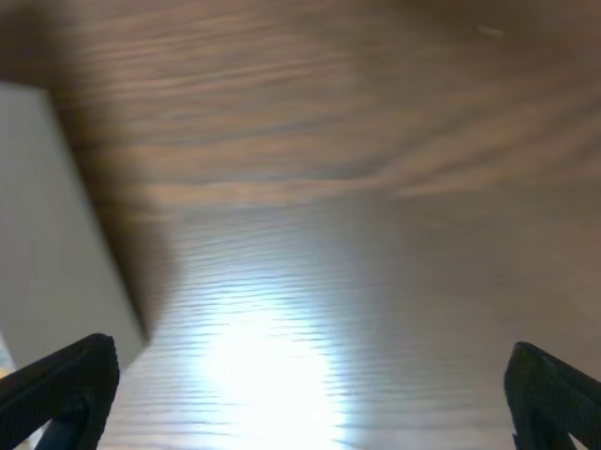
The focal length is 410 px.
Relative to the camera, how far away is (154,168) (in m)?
0.265

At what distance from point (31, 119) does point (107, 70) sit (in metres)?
0.054

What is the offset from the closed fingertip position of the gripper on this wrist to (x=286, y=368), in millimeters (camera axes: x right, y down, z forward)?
(-11, 65, 188)

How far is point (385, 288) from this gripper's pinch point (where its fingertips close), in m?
0.178

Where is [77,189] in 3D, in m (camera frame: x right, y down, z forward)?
(-0.147, -0.023, 0.267)

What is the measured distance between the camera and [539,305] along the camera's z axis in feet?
0.842

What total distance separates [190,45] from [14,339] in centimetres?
18.6

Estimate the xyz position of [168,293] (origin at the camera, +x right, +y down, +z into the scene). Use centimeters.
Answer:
(-9.1, 4.7, 28.1)

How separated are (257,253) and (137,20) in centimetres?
16.2

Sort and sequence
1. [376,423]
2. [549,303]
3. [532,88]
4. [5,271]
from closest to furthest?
[5,271] → [532,88] → [549,303] → [376,423]

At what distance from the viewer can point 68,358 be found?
0.083 metres

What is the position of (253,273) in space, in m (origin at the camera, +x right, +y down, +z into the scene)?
(-0.031, 0.032, 0.272)

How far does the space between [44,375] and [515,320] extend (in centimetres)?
26.5

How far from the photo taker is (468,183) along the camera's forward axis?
0.810ft

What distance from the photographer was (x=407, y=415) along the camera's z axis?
28.0 cm

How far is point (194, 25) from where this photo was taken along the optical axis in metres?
0.245

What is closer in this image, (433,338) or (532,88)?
(532,88)

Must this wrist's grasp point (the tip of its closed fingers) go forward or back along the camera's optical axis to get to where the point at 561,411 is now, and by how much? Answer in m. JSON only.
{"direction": "back", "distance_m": 0.020}

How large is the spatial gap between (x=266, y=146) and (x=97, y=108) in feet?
0.369

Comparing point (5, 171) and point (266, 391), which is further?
point (266, 391)

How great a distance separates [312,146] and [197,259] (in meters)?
0.107

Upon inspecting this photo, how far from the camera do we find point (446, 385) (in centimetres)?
27.3

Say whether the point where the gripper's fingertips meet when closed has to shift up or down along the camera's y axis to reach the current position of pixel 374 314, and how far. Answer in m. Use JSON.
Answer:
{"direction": "down", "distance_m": 0.025}

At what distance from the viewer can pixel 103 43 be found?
25.3cm

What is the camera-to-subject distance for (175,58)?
250 mm

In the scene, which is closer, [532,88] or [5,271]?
[5,271]

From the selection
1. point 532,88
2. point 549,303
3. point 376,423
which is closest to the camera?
point 532,88
